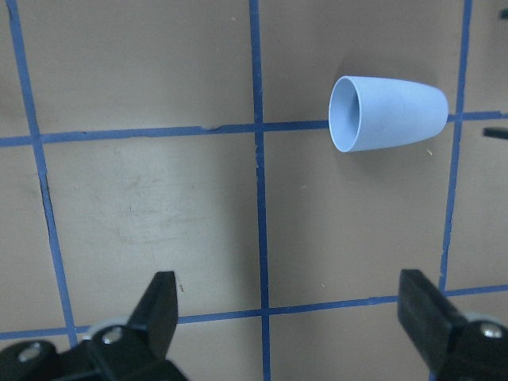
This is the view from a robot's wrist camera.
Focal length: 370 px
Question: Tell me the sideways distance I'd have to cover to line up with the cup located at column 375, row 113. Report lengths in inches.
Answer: Should be 3.6 in right.

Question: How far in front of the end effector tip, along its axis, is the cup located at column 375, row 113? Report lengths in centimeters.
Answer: 20.8 cm more.

